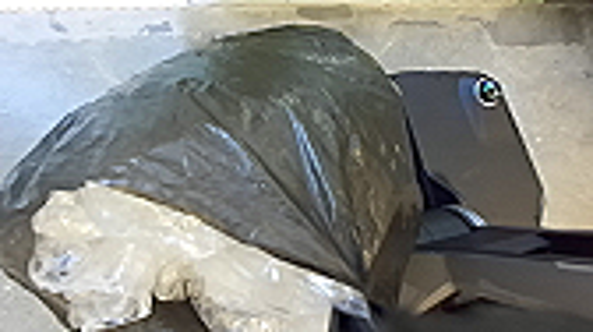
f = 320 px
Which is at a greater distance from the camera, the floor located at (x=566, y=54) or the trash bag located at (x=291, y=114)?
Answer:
The floor is further away.
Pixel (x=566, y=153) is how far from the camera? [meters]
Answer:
1.097 m or so.
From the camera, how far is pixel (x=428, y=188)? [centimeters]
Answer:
It's 48.2 cm away.
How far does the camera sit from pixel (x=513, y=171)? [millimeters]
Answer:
Estimated at 556 mm.
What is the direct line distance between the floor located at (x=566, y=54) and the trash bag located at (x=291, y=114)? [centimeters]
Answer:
Roughly 149.8 cm in a straight line.
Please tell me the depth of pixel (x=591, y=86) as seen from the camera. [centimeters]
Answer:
I'd estimate 120.9 cm.
